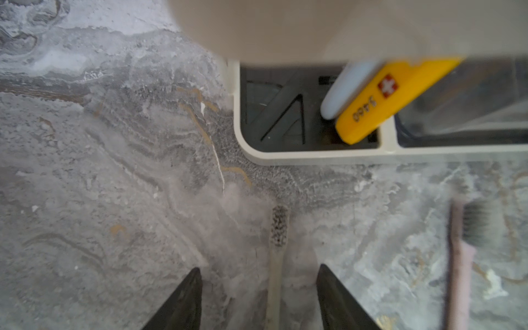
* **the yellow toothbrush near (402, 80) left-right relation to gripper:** right
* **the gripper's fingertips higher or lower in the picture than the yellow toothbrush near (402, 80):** lower
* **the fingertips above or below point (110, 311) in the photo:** above
